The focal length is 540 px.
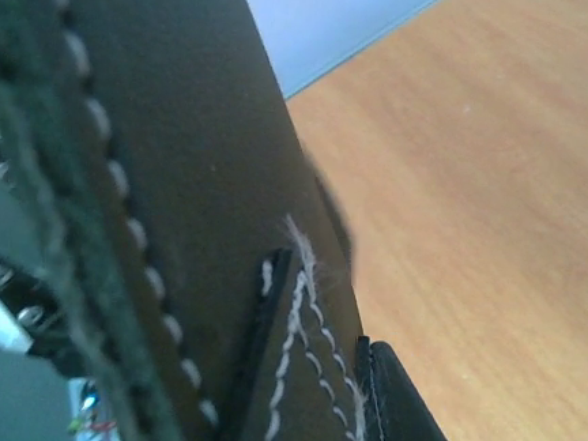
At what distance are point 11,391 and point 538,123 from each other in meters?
0.690

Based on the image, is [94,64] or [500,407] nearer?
[94,64]

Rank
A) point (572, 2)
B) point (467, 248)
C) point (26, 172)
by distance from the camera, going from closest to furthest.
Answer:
point (26, 172) → point (467, 248) → point (572, 2)

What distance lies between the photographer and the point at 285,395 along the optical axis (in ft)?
0.223

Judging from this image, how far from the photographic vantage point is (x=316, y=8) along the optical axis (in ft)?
2.480

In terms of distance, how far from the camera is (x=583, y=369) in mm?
434

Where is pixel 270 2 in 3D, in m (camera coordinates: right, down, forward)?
(-0.033, -0.302, 0.723)

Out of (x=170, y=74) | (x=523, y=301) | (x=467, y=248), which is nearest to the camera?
(x=170, y=74)

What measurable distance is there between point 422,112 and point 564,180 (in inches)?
7.68

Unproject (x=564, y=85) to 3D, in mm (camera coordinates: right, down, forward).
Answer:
(313, -156, 584)

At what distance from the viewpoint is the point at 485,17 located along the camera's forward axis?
692 mm

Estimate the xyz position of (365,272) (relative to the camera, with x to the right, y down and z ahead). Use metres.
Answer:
(0.076, 0.055, 0.567)

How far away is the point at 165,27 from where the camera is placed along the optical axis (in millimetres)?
72

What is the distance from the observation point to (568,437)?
0.415m

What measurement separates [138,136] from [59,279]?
0.017 metres

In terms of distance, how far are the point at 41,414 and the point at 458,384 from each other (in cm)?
46.5

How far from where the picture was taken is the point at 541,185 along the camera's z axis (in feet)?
1.748

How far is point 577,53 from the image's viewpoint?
59.8cm

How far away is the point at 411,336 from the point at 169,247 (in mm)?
482

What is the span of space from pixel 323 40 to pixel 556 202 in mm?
436

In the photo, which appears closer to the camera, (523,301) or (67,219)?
(67,219)

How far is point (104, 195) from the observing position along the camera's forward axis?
5.1 cm
